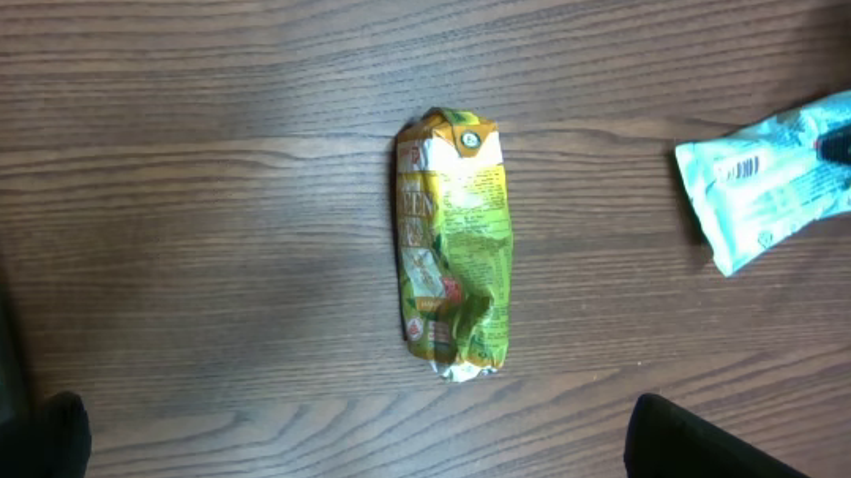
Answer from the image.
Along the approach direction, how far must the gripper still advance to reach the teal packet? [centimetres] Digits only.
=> 23
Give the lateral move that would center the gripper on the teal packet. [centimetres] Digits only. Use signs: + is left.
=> -26
